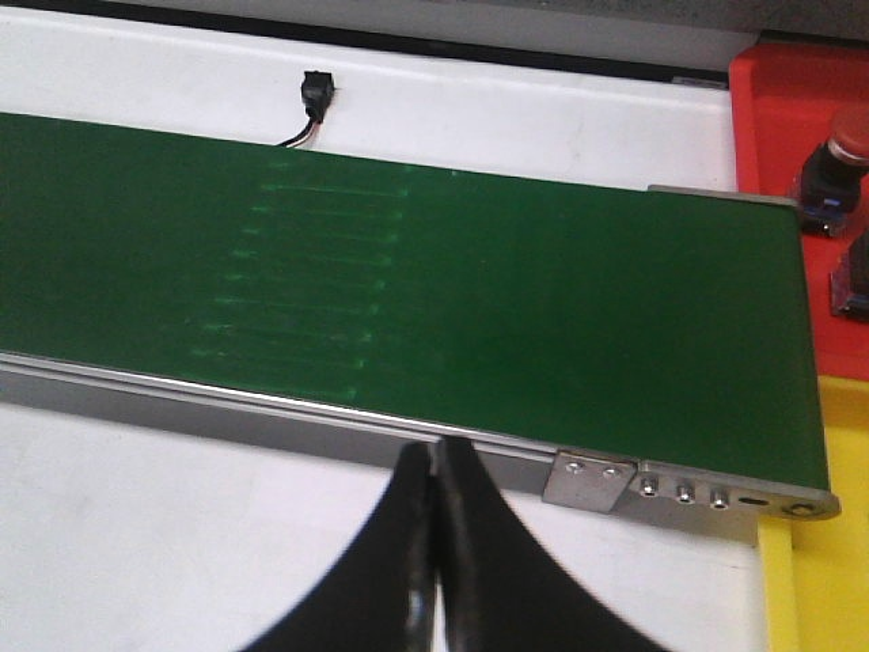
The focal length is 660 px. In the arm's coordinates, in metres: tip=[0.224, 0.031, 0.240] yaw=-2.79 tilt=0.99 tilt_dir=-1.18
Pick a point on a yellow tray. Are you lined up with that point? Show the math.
Yellow tray: pixel (822, 572)
Where the gripper would land if it went straight down: below the image
Gap right in the image: about 0.164 m
Gap up in the image: about 0.039 m
Image right, in the arm's axes = (cos(yaw), sin(yaw)) = (cos(-2.79), sin(-2.79)) = (-0.939, -0.344)
Image up, in the arm's axes = (-sin(yaw), cos(yaw)) = (0.344, -0.939)
Move = gap right * image right + gap up * image up = 0.164 * (-0.939, -0.344) + 0.039 * (0.344, -0.939) = (-0.141, -0.093) m
Goal = tip + move = (0.224, 0.031) + (-0.141, -0.093) = (0.083, -0.062) m
Length of the move = sqrt((-0.141)^2 + (-0.093)^2) = 0.169 m
Lined up (within 0.02 m)? 0.169 >= 0.02, so no
